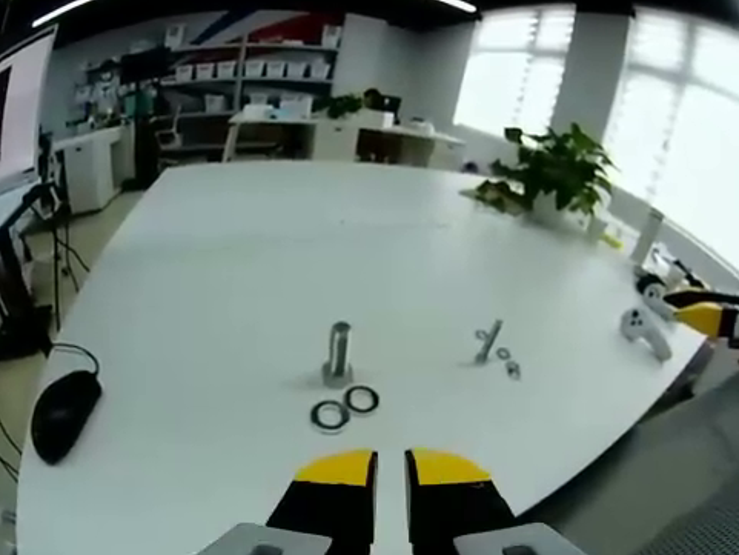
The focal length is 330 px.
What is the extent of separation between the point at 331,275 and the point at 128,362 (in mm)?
307

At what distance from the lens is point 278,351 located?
338 mm

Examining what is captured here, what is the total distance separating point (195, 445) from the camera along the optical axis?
224mm

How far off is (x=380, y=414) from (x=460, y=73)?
4.881 meters

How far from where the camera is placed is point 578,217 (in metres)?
1.196

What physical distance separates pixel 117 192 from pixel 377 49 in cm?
454.4

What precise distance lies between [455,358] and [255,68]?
5588mm

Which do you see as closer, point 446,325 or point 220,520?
point 220,520

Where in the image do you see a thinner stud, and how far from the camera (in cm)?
(489, 340), 34.5 cm

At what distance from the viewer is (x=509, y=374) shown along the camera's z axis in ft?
1.159

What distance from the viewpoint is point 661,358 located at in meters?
0.421

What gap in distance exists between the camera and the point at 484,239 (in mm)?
719

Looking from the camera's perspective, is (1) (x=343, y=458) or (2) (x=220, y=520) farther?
(2) (x=220, y=520)

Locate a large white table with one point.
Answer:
(257, 239)

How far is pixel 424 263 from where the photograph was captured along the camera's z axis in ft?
1.848

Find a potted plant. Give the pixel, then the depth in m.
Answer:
(549,174), 0.797 m

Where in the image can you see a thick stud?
(338, 351)

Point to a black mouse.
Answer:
[65,412]

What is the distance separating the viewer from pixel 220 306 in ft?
1.261

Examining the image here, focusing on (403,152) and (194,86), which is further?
(194,86)

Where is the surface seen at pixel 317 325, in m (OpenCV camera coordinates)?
(-0.063, 0.056, 0.384)

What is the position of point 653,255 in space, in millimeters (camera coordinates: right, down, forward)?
(1261, -132, 1042)
